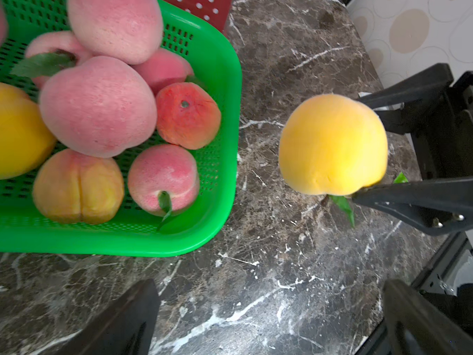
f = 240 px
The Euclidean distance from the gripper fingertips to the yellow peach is 9 cm.
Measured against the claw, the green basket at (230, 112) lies left.
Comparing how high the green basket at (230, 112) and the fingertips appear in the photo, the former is higher.
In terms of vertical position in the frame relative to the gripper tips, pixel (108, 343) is further down.
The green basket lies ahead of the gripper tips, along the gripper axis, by 22 cm.
